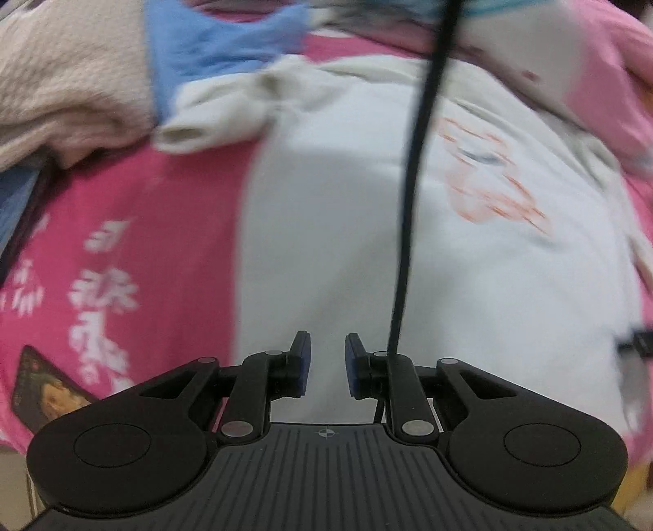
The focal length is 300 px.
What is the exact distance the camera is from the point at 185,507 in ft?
0.12

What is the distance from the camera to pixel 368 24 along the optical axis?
387mm

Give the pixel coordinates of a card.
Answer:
(44, 392)

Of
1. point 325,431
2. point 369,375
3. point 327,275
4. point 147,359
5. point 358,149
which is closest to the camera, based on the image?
point 325,431

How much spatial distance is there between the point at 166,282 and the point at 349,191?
0.590 ft

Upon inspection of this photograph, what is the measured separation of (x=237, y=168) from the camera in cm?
26.6

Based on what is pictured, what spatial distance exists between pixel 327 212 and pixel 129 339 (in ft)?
0.65

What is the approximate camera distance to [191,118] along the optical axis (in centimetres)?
23.9

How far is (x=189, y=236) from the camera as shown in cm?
23.1

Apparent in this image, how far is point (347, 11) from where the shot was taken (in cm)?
38.8

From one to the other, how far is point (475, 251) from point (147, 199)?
316 millimetres

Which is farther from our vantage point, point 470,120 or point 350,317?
point 470,120

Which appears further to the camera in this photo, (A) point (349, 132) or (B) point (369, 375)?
(A) point (349, 132)

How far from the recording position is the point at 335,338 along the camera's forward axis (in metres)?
0.22

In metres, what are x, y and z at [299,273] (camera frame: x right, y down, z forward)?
(-0.024, 0.000, 0.239)

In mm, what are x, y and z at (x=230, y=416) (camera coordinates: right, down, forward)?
(-25, 36, 67)

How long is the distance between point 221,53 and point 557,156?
52.9 centimetres

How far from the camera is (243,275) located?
0.23 meters
